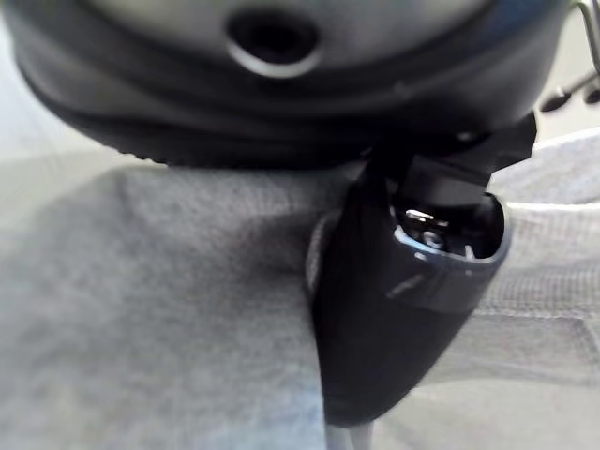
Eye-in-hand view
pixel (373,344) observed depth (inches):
3.0
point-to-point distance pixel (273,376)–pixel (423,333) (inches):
1.6
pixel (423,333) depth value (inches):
3.0
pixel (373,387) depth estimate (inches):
3.3
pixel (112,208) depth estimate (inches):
2.8
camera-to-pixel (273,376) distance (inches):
2.5
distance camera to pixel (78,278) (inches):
2.6
